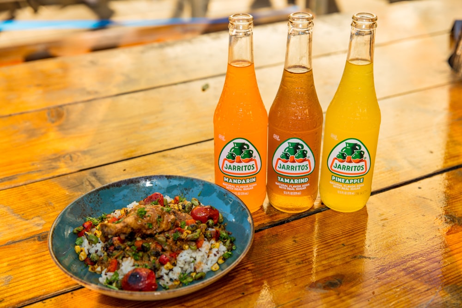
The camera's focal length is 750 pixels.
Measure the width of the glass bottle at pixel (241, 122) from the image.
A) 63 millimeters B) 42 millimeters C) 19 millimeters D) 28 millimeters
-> A) 63 millimeters
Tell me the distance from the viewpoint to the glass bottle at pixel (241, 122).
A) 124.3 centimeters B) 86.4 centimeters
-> B) 86.4 centimeters
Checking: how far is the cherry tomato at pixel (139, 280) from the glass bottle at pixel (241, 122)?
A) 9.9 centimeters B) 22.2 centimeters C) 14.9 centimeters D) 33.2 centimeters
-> B) 22.2 centimeters
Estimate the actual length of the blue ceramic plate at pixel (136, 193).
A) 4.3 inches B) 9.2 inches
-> B) 9.2 inches
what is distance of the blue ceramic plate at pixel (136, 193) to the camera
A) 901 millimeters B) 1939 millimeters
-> A) 901 millimeters
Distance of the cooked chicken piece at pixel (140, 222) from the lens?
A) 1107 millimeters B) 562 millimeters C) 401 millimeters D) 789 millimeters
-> D) 789 millimeters
